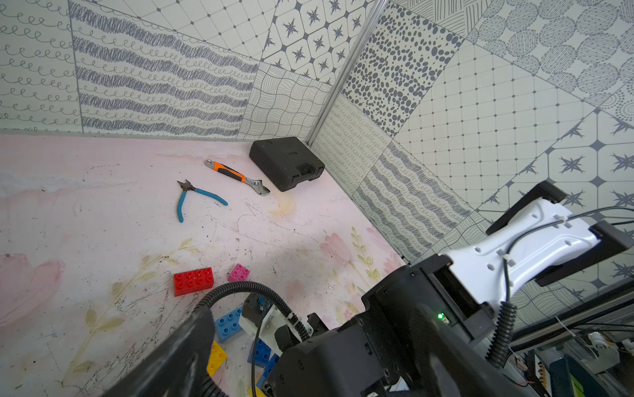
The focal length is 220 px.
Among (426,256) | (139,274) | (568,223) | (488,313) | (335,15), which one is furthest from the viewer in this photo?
(426,256)

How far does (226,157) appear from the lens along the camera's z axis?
0.717m

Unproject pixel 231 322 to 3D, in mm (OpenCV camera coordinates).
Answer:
(-141, 211, 388)

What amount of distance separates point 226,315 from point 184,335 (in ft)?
1.204

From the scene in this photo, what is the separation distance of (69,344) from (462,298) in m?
0.479

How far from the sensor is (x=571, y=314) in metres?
0.578

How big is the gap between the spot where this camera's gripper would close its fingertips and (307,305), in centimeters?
44.3

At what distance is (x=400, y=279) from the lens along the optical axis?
20.7 cm

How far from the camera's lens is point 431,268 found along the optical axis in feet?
0.690

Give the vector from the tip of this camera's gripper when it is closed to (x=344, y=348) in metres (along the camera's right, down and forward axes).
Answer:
(0.024, 0.057, 0.070)

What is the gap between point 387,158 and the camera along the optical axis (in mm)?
870

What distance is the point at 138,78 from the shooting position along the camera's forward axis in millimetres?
539

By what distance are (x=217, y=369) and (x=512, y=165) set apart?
0.831 meters

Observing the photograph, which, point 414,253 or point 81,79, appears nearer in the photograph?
point 81,79

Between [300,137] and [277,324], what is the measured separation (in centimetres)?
89.4

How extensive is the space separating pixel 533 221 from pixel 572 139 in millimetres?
487

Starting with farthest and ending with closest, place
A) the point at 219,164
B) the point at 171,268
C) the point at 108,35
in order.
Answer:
the point at 219,164, the point at 108,35, the point at 171,268

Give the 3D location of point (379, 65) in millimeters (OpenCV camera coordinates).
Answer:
(255, -454, 841)

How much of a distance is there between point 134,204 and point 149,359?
51.5cm

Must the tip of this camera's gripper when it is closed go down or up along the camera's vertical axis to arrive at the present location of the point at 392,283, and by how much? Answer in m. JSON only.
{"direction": "down", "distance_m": 0.029}

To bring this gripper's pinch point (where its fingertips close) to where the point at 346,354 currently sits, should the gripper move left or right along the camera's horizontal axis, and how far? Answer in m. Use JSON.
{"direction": "right", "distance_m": 0.025}

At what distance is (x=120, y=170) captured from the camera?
0.505m

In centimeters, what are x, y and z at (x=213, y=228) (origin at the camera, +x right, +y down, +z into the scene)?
(-23.0, 7.6, 51.9)

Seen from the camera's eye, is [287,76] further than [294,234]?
Yes

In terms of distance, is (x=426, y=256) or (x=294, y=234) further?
(x=426, y=256)

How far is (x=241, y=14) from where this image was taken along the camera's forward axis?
1.897 ft

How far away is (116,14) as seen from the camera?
44.8 cm
